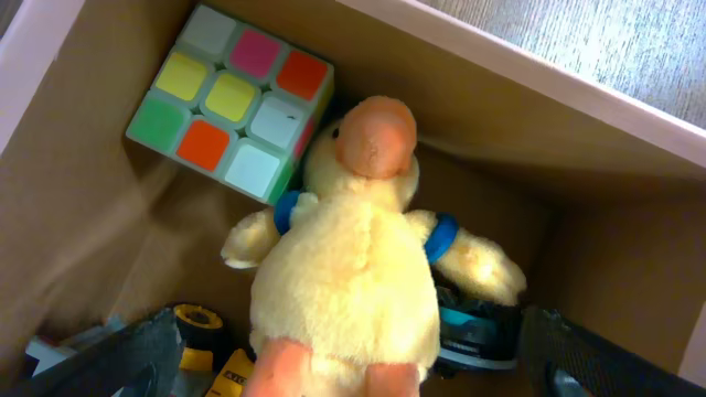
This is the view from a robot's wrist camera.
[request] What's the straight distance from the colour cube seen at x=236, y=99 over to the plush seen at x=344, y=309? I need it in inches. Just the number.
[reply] 3.2
